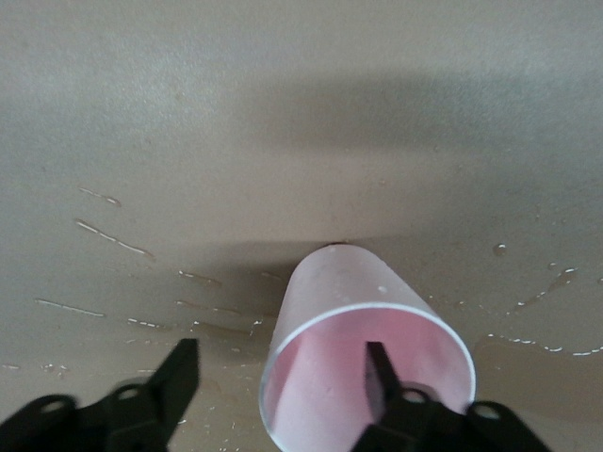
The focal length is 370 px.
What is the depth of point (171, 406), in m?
0.124
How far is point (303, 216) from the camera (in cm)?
19.3
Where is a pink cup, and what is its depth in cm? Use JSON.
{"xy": [346, 301], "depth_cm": 12.0}
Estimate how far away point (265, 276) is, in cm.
20.3
